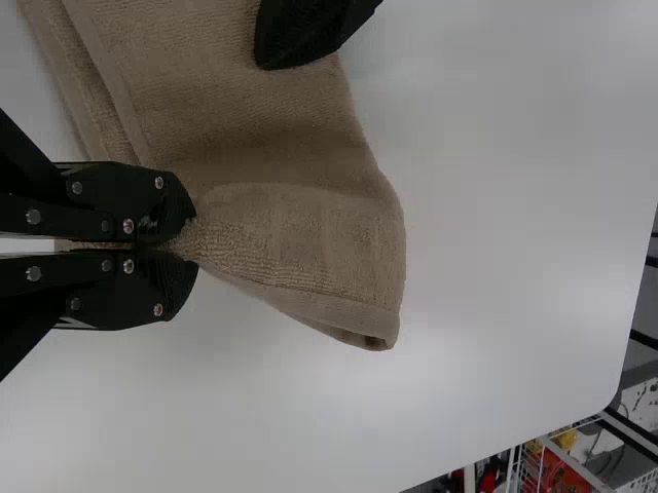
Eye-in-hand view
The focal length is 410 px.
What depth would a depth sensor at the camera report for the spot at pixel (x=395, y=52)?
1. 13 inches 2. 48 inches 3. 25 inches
1
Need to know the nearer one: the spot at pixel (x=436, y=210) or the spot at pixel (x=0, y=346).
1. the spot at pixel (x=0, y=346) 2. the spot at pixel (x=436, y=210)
1
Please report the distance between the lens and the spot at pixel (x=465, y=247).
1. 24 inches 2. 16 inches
2
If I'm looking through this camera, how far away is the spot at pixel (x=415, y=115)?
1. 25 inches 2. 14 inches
2
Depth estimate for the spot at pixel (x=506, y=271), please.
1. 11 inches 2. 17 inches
2
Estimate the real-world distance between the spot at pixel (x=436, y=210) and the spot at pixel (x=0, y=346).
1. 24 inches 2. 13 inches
2
